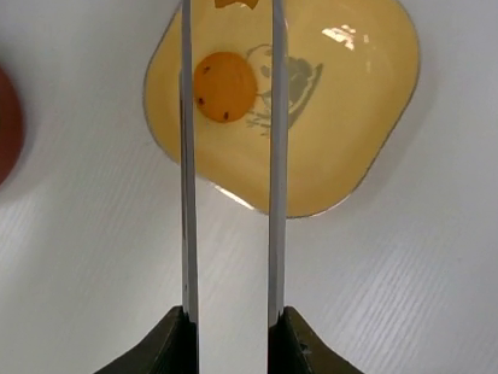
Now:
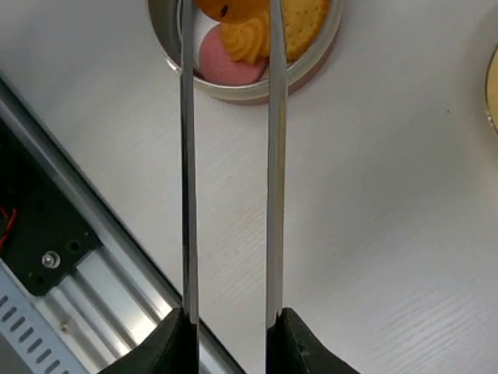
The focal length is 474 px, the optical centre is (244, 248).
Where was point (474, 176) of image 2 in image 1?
[195, 192]
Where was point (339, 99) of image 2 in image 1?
[53, 167]
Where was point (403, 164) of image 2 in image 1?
[131, 204]
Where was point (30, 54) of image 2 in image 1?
out of view
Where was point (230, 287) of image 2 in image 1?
[32, 371]
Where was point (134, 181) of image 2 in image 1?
out of view
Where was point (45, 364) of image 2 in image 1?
out of view
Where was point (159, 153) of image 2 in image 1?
out of view
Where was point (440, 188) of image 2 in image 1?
[171, 213]
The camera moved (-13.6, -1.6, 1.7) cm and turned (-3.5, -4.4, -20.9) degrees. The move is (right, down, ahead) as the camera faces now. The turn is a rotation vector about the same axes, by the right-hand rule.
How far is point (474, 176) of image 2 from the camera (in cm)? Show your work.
Same point in image 1: (195, 192)
Lens distortion: small
Corrected for the turn = (195, 192) rotated by (3.5, 4.4, 20.9) degrees = (259, 156)
Shift in x = 259 - 474 = -215 px
Pixels from centre = 259 - 244 = 15 px
Depth = (focal length * move right - pixels from centre * move ahead) / shift = (474 * (-13.6) - 15 * 1.7) / (-215) = (-6446.4 - 25.5) / (-215) = -6471.9 / (-215) = 30.1 cm
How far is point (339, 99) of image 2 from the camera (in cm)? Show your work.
Same point in image 1: (53, 167)
Lens distortion: small
Corrected for the turn = (53, 167) rotated by (3.5, 4.4, 20.9) degrees = (136, 84)
Shift in x = 136 - 339 = -203 px
Pixels from centre = 136 - 244 = -108 px
Depth = (focal length * move right - pixels from centre * move ahead) / shift = (474 * (-13.6) - (-108) * 1.7) / (-203) = (-6446.4 - (-183.6)) / (-203) = -6262.8 / (-203) = 30.9 cm
